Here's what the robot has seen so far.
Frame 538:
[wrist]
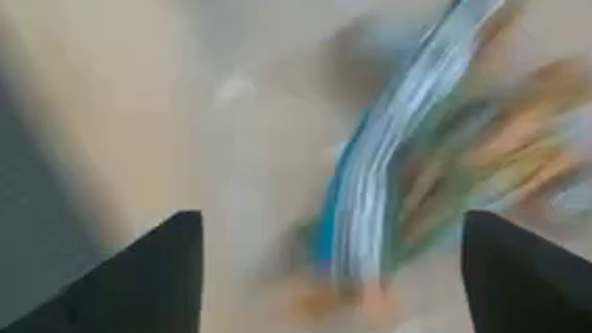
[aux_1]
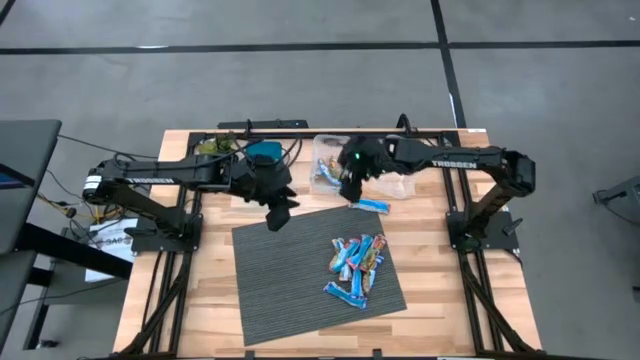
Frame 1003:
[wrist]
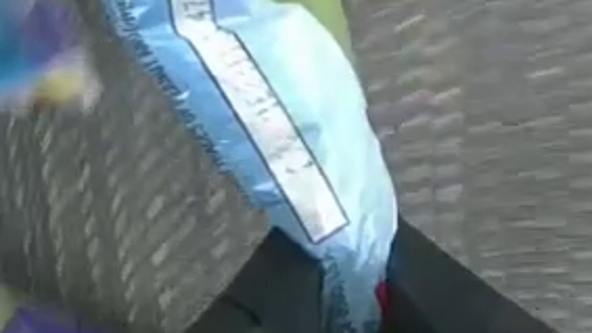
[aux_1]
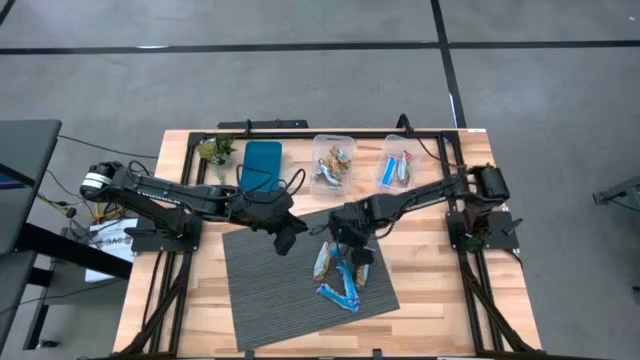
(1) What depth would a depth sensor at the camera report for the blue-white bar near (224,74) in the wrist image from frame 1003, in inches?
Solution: ~3.1 inches
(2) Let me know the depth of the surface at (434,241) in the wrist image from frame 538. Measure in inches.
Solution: ~9.2 inches
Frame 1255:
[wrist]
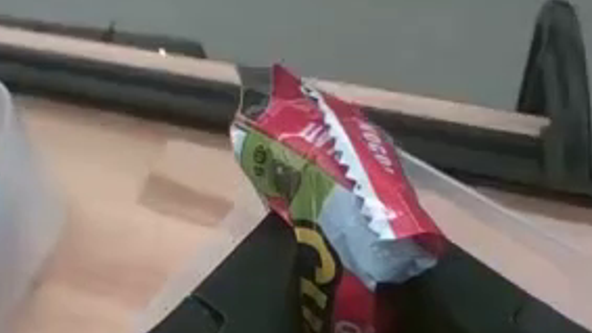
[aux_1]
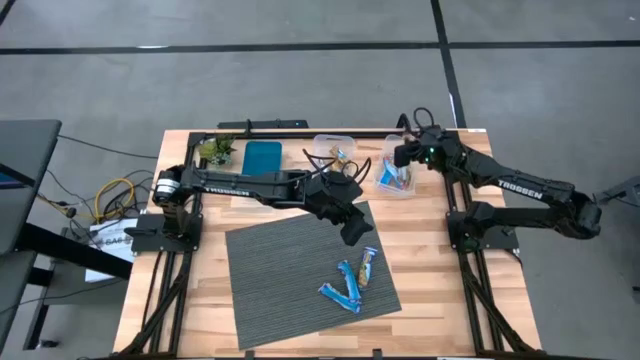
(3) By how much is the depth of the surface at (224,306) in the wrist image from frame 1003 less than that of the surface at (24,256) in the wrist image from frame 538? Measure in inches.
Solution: 7.3 inches
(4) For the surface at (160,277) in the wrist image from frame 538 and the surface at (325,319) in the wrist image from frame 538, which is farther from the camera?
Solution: the surface at (325,319) in the wrist image from frame 538
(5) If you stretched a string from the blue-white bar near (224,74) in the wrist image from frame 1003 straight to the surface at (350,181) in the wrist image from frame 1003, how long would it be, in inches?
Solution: ~0.8 inches
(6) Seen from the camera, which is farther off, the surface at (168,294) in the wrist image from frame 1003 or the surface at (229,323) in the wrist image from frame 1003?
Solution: the surface at (168,294) in the wrist image from frame 1003
